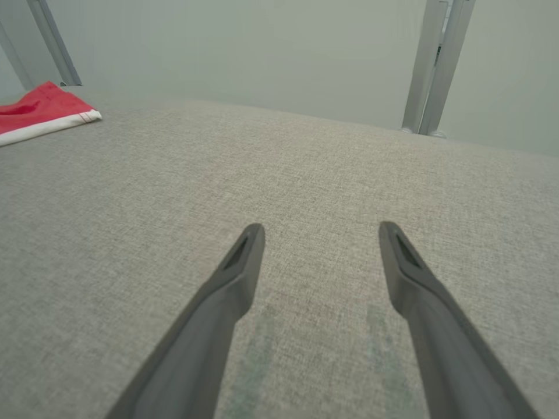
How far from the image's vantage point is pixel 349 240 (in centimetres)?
16.0

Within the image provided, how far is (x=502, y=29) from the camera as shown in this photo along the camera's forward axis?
41.4cm

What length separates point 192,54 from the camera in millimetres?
699

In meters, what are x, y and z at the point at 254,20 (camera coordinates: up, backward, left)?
(0.386, -0.587, 0.051)

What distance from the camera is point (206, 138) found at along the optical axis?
0.273 meters

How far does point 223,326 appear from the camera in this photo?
73mm

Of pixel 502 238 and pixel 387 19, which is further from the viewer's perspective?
pixel 387 19

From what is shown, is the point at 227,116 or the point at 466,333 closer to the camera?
the point at 466,333

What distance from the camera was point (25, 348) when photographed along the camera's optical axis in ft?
0.428

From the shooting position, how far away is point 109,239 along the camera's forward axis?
0.575 feet

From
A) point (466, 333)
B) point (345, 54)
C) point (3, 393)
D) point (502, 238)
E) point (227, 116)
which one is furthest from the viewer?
point (345, 54)

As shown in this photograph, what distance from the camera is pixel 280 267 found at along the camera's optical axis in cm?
14.9

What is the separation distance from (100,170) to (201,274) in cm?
14.6

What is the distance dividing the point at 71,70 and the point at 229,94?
1.815ft

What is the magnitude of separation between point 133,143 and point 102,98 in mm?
184

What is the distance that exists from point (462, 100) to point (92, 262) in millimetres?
605

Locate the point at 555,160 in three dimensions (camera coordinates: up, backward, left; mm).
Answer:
(45, -234, -255)

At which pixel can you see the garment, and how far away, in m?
[9,119], 0.315 m
